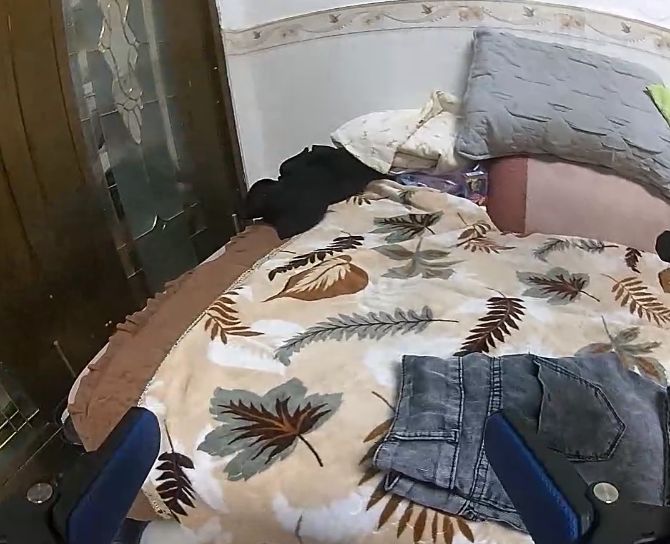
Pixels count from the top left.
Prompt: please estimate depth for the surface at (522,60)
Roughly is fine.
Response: 78 cm

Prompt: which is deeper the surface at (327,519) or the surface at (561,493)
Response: the surface at (327,519)

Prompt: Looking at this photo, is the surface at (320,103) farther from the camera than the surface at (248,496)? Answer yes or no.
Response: yes

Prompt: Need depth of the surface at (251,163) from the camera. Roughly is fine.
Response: 138 cm

